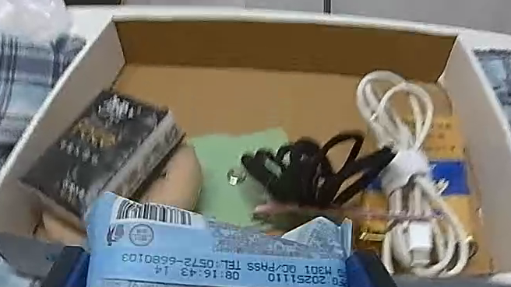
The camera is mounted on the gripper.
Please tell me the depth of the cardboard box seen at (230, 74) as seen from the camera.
Roughly 326 mm.
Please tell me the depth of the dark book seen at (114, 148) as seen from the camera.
Roughly 207 mm.
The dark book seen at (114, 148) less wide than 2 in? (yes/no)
No.
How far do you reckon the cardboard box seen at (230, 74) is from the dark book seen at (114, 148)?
Close to 139 mm.
